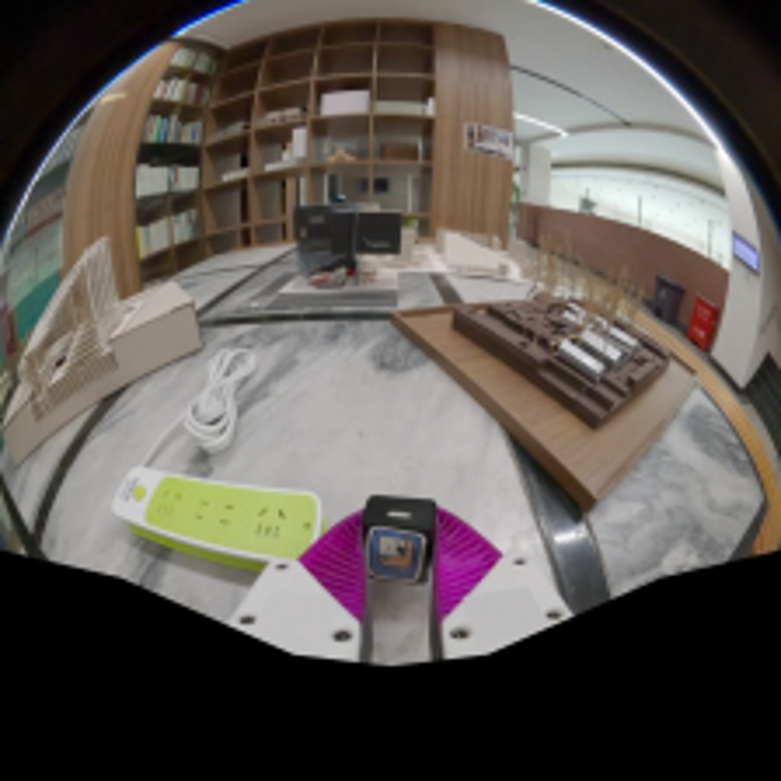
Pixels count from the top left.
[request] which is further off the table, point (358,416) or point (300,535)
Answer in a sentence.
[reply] Point (300,535) is higher.
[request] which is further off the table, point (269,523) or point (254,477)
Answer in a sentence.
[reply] Point (269,523) is higher.
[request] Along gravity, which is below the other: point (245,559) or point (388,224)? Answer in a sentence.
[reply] Point (245,559) is lower.
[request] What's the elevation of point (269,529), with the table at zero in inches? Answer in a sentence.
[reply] It's 1.2 in up.
